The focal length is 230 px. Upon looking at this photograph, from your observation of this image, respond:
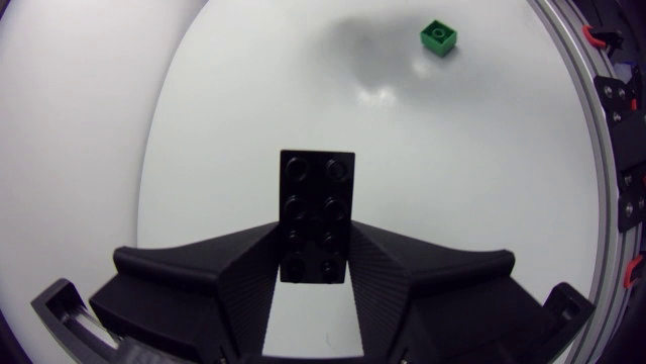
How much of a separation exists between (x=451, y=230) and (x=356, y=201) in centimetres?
9.7

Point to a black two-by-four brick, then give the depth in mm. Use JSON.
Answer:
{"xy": [318, 206], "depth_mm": 99}

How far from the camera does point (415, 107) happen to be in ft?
0.69

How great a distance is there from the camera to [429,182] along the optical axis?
0.19 m

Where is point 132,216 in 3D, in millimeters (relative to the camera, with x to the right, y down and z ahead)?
(-486, 141, 470)

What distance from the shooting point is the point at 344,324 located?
7.63 inches

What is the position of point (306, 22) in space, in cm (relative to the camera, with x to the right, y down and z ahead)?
(-0.9, -22.5, 31.5)

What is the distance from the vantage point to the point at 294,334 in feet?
0.70

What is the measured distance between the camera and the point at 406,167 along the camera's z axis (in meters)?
0.20

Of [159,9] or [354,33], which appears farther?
[159,9]

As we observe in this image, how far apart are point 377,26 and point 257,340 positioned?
325mm

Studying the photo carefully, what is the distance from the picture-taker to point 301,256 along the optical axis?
0.10m

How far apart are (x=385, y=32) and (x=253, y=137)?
22.3 centimetres

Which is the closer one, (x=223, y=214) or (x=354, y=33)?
(x=354, y=33)

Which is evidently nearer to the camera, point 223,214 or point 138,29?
point 223,214

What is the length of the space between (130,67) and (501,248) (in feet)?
2.78

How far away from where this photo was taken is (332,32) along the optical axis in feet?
0.93

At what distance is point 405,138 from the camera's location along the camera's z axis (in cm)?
21.0
